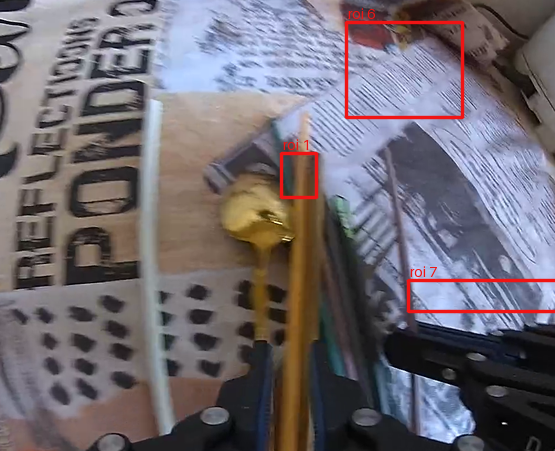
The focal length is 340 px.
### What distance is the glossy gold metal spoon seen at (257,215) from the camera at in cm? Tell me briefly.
It's roughly 16.0 cm from the lens.

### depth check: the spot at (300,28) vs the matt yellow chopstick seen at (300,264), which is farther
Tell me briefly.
The spot at (300,28), I'd say.

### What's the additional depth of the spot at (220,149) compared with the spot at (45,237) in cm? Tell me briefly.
Looks like 4.1 cm.

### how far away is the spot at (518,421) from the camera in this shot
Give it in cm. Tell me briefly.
Approximately 7.0 cm.

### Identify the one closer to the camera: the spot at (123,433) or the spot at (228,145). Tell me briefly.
The spot at (123,433) is nearer the lens.

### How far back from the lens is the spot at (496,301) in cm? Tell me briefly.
Maybe 18.3 cm.

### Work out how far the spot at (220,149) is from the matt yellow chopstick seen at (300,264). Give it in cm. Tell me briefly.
Looks like 7.5 cm.

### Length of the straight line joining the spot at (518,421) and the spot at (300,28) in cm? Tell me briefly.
Around 28.0 cm, point to point.

